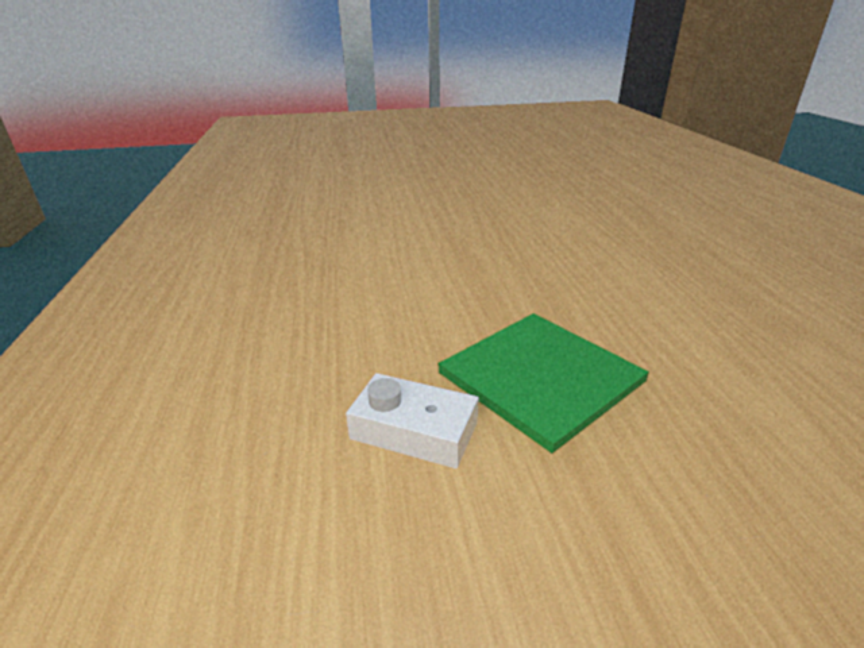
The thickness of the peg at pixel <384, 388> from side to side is 20 mm.
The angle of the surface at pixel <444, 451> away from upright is 0°.
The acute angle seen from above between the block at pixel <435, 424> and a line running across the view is 21°.
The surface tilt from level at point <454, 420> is 0°.
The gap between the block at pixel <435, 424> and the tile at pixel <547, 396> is 14 mm.
